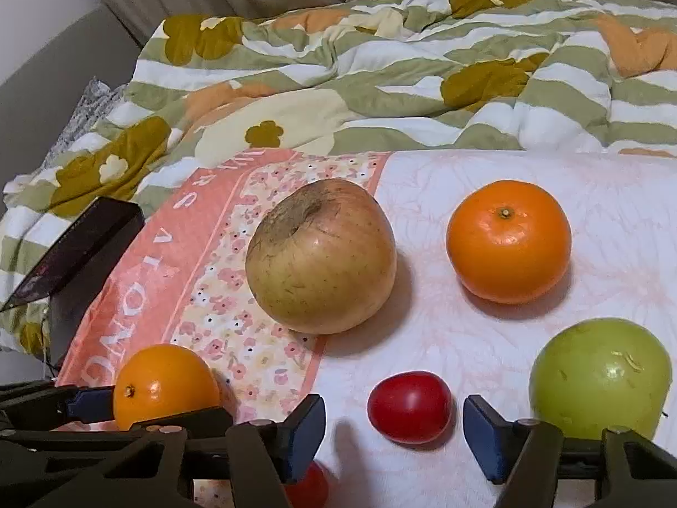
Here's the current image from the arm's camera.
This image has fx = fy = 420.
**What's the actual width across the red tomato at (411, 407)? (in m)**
0.035 meters

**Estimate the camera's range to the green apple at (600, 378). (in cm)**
12.1 centimeters

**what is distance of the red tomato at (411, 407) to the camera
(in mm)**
156 millimeters

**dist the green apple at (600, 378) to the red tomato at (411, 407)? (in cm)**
7.2 centimeters

